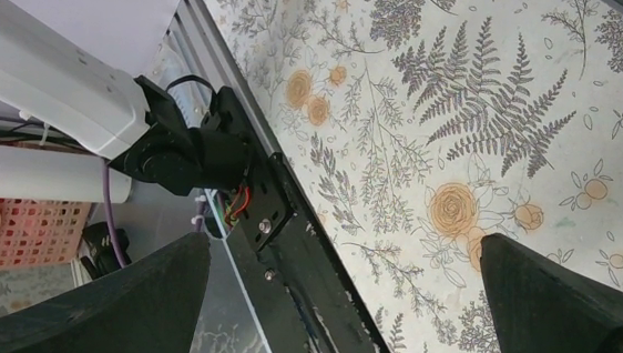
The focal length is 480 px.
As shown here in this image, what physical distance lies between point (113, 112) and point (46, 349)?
341mm

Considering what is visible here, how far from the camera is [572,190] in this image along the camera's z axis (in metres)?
0.281

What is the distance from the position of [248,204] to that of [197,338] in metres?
0.189

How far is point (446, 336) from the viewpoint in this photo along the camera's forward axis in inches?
13.24

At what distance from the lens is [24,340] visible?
0.071 meters

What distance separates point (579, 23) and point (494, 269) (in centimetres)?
22.8

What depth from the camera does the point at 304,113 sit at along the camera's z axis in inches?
18.74

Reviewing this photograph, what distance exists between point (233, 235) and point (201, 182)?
0.283 ft

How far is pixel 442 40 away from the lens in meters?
0.362

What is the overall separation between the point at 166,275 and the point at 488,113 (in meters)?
0.272

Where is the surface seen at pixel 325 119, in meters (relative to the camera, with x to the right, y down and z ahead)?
(0.014, -0.053, 0.453)

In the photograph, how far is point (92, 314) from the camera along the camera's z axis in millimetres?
86

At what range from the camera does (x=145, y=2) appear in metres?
0.687

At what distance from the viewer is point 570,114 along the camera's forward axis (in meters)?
0.286

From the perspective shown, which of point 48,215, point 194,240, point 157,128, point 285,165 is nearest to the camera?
point 194,240

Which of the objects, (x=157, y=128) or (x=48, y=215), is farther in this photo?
(x=48, y=215)

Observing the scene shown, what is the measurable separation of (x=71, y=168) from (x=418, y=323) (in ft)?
1.858

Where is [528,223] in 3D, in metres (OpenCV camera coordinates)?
(0.140, 0.031, 0.300)

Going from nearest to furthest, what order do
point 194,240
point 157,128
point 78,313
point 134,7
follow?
point 78,313 < point 194,240 < point 157,128 < point 134,7

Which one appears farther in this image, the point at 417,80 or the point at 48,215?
the point at 48,215

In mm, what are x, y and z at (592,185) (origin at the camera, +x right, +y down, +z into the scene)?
(168, 6, 273)

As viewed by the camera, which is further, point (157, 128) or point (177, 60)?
point (177, 60)

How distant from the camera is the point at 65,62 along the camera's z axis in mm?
356
